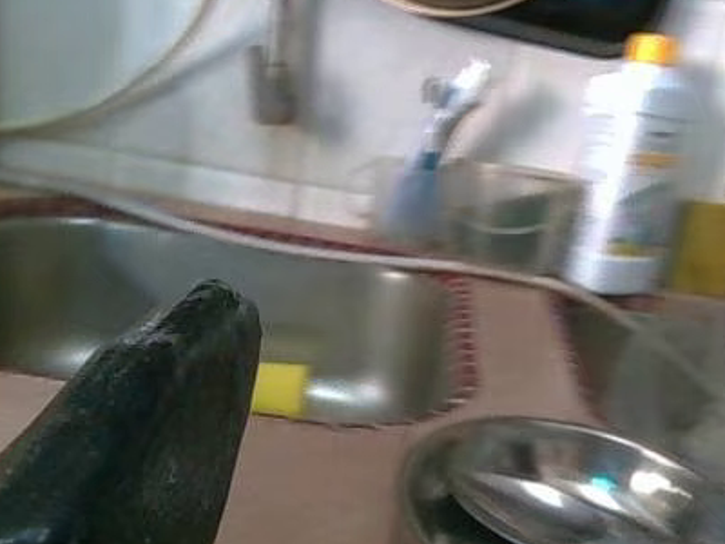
> Say how far pixel (183, 213) is from pixel (216, 160). Use centimeters. Leave out the unit.
6.7
> Could you estimate how far pixel (267, 187) is from the camera? Use centimeters. Leave out the unit.
74.4
> Please tell me the depth of pixel (153, 515) as seen from the camera. Use centimeters. Leave out the unit.
6.9
> Is the gap between the camera and pixel (582, 20) smaller than 30 cm? True or false?
false
> What distance is pixel (216, 160) from the camera at? Use centimeters. Leave out the unit.
74.2
> How far does pixel (183, 213) lie from the point of view of this shot? Use centimeters. Leave out the unit.
71.3
> Looking at this photo, what's the depth of pixel (403, 136)? Use centimeters. Leave out the unit.
71.3
> Judge whether pixel (724, 129) lies more than 50 cm away from the camera. True or false?
true
